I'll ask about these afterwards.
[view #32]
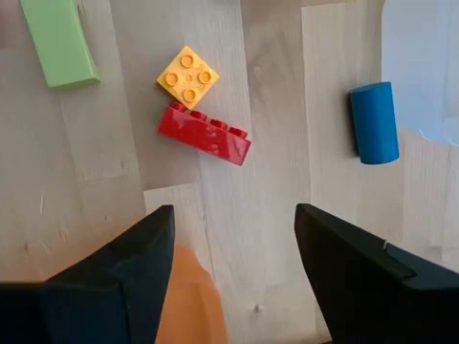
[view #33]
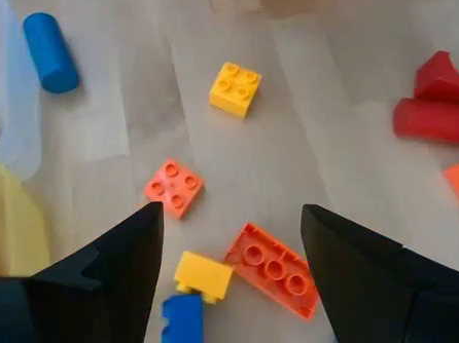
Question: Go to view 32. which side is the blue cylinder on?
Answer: Right

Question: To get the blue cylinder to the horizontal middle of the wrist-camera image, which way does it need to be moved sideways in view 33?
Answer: Right

